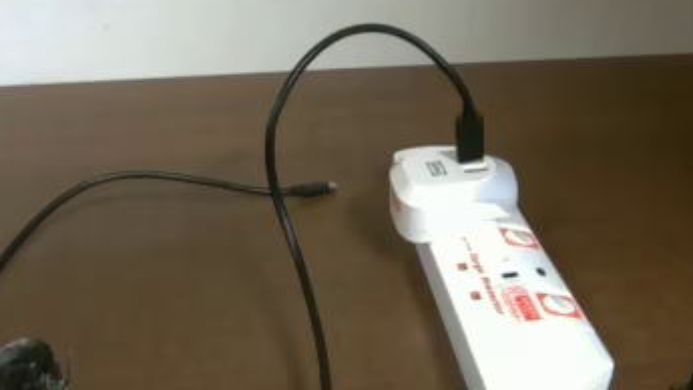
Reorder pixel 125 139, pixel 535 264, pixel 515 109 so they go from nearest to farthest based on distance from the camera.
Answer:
1. pixel 535 264
2. pixel 125 139
3. pixel 515 109

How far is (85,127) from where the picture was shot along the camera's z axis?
1.722 feet

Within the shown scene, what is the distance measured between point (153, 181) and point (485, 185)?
235mm

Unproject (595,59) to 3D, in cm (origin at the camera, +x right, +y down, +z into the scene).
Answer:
(26.3, -14.3, 66.4)

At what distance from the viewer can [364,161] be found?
0.49 m

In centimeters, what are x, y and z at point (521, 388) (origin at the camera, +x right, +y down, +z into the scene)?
(7.6, 8.3, 28.5)

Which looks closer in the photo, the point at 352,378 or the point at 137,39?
the point at 352,378

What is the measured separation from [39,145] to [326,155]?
21.8 cm

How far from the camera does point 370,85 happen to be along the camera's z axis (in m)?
0.60

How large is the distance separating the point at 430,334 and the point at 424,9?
0.37 m

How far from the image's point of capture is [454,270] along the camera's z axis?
0.34m

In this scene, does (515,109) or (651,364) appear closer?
(651,364)

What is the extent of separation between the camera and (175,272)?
1.252ft

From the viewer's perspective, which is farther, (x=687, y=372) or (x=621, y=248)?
(x=621, y=248)

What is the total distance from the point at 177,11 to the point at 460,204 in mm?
351

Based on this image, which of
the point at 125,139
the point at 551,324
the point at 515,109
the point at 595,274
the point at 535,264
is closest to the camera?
the point at 551,324

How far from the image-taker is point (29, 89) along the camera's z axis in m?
0.58

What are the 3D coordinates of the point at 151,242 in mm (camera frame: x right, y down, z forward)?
(-117, 28, 405)

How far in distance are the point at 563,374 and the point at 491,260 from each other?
74mm

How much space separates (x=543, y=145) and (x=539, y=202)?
0.270 feet

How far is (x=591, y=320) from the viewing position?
13.73 inches

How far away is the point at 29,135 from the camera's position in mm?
515

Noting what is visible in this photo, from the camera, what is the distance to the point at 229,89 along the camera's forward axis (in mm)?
589
